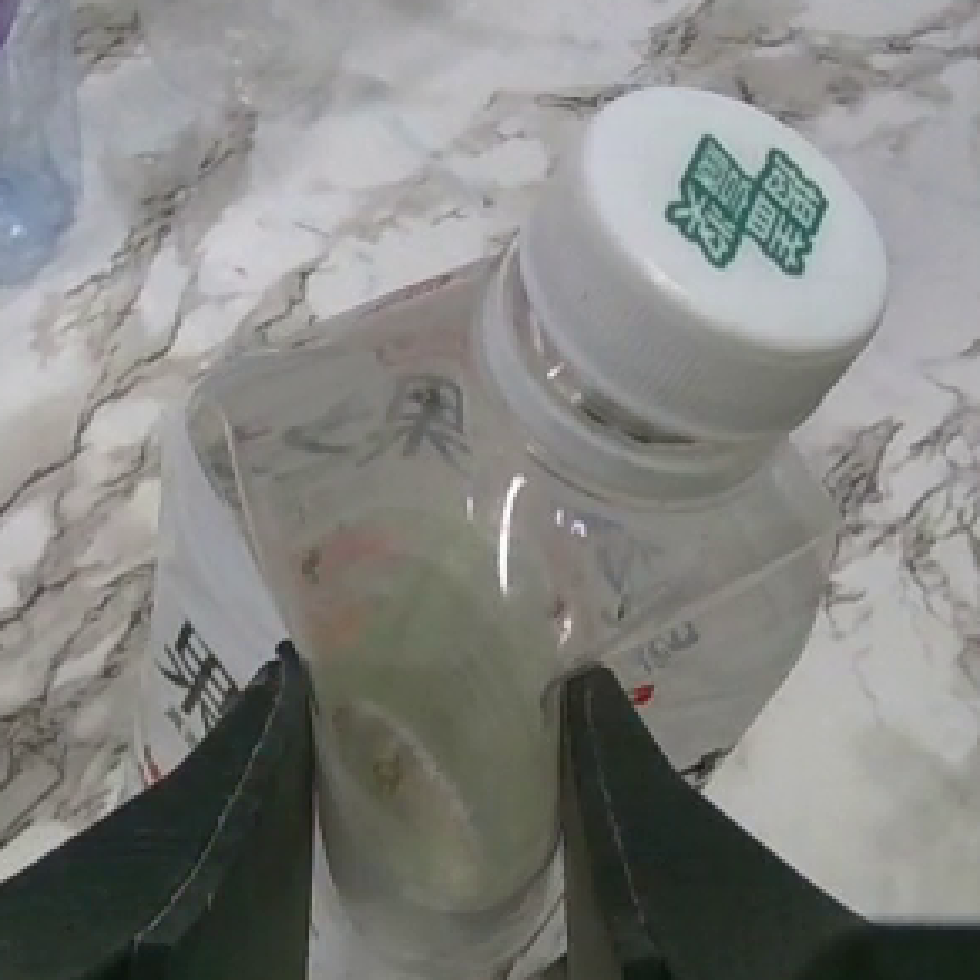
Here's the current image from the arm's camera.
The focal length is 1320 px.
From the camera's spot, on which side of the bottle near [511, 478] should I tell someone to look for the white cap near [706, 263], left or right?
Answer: right
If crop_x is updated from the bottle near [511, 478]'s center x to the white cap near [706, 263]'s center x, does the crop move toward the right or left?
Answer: right
